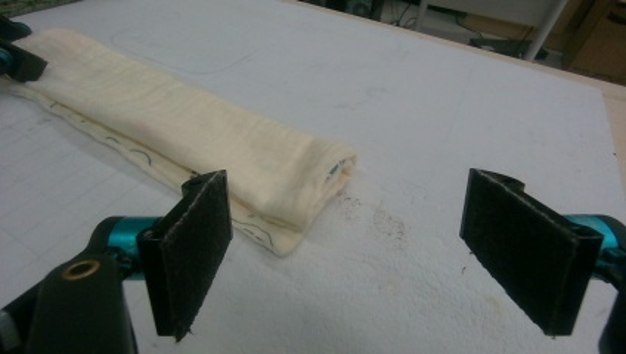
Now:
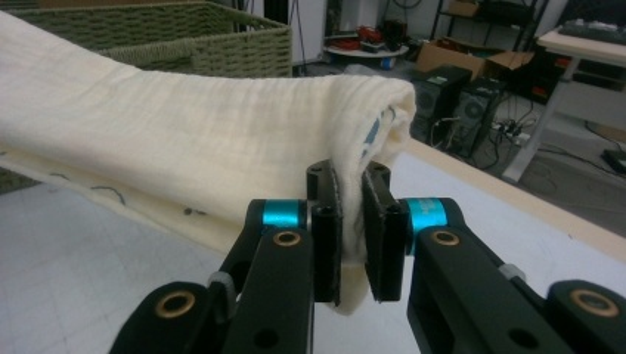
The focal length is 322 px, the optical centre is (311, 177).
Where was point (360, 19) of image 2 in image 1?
out of view
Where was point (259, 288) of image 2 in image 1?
on the gripper
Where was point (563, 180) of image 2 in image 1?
hidden
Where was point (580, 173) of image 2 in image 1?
hidden
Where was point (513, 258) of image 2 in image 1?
[377, 52]
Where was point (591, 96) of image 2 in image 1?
out of view
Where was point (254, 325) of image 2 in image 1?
on the gripper
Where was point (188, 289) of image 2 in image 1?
on the gripper
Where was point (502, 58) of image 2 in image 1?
out of view
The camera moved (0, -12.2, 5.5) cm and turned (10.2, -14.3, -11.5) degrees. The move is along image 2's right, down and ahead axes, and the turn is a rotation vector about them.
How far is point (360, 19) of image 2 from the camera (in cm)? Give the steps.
Match in image 1: out of view, so can't triangulate
Depth ≈ 296.9 cm
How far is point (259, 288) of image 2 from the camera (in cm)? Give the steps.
Match in image 1: it moves with the camera, so can't triangulate
Depth ≈ 5.5 cm
